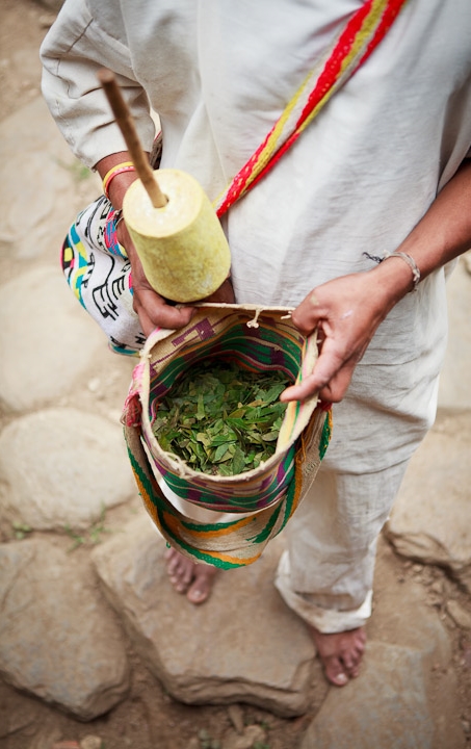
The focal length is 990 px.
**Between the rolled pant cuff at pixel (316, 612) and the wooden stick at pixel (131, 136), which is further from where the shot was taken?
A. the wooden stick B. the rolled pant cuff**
B

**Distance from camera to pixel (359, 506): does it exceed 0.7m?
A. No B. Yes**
B

